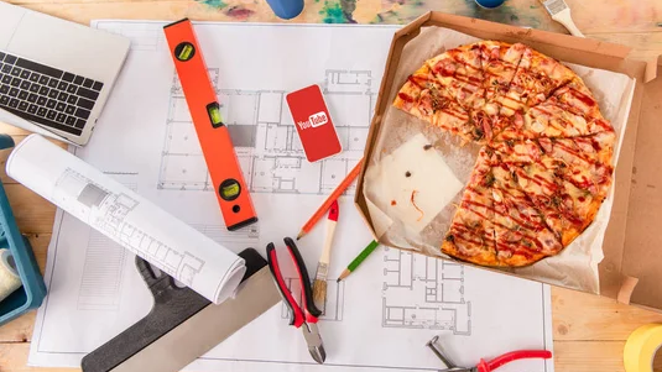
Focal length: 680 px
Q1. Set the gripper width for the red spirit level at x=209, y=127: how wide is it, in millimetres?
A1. 47 millimetres.

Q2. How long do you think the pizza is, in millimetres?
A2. 388 millimetres.

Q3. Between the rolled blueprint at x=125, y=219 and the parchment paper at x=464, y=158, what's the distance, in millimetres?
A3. 576 millimetres.

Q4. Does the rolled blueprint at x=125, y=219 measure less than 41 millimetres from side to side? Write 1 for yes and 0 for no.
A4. 0

